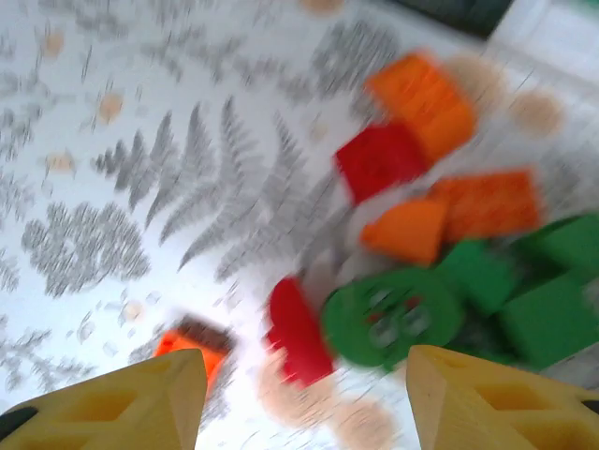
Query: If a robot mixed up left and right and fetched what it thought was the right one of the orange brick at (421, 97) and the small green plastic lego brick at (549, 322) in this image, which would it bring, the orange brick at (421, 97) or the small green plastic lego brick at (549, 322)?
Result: the orange brick
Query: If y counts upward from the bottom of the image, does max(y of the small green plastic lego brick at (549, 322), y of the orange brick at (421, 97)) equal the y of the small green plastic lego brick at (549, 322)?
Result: no
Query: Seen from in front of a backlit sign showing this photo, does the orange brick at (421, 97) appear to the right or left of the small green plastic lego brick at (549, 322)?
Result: left
